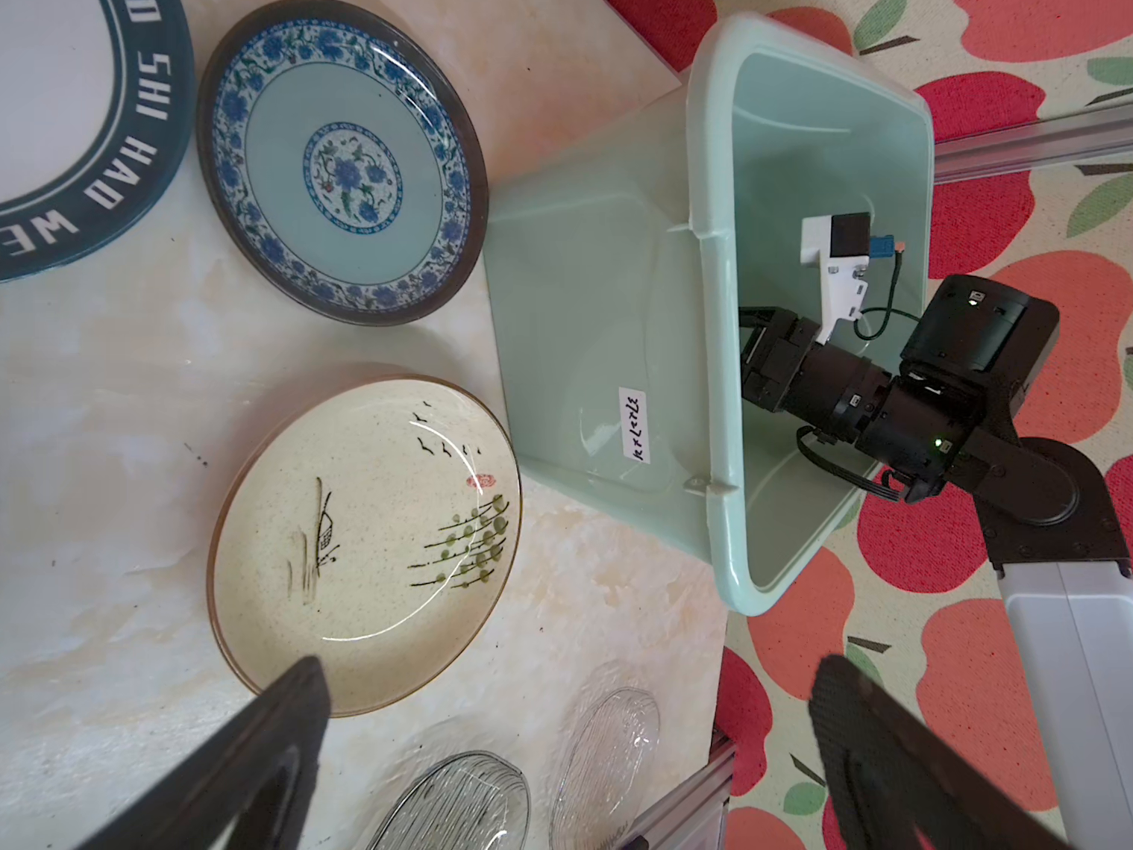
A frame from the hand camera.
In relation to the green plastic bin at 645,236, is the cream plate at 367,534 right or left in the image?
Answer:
Left.
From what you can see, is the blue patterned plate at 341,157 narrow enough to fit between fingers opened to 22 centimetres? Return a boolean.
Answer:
True
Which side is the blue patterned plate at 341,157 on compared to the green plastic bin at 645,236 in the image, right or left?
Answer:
Left.
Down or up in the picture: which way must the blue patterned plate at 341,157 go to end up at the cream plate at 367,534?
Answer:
Down.
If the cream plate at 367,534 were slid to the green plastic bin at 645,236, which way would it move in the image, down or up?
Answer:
Up.
